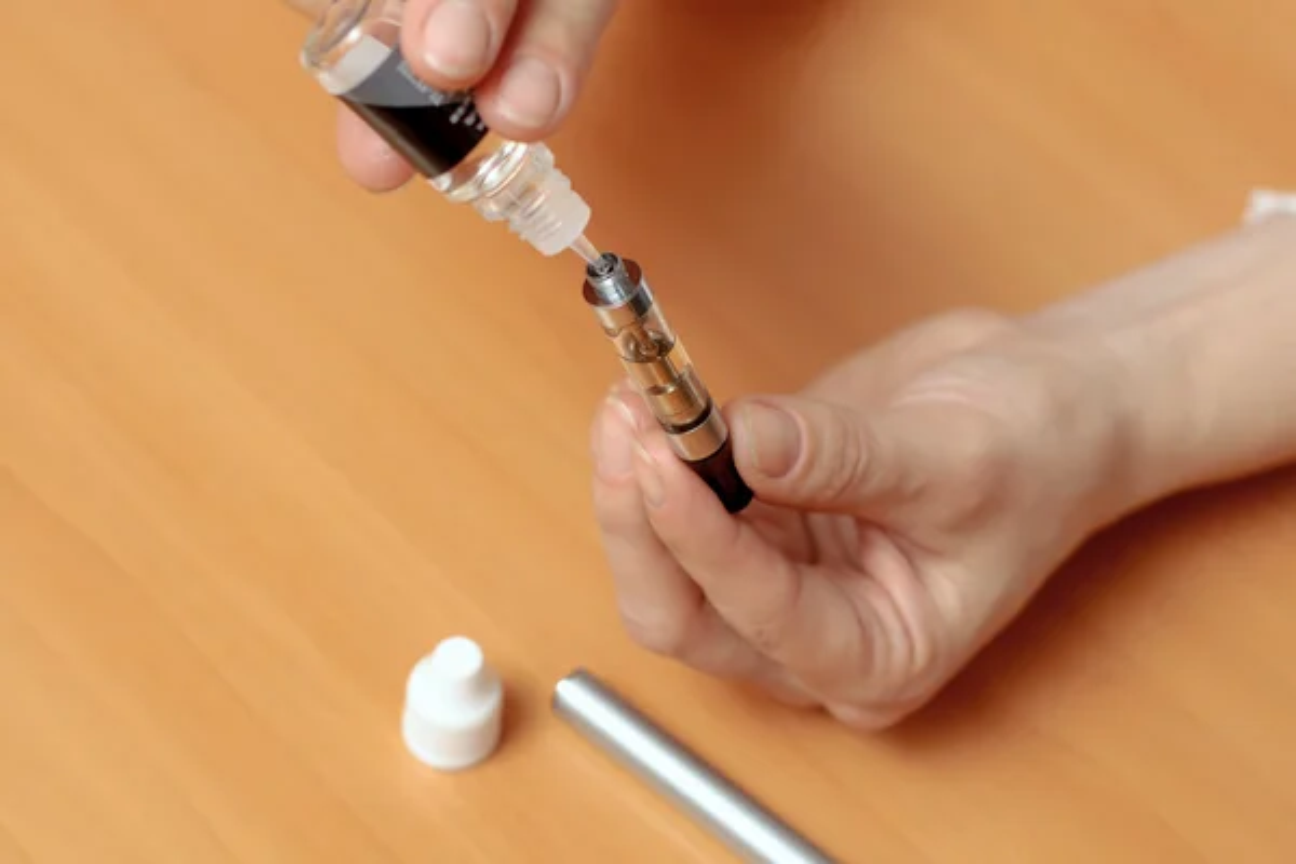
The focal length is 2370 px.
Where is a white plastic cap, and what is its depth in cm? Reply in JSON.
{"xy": [452, 707], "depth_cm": 52.6}
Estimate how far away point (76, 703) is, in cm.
53.2
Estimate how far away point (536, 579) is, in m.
0.56
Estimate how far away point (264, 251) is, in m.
0.61
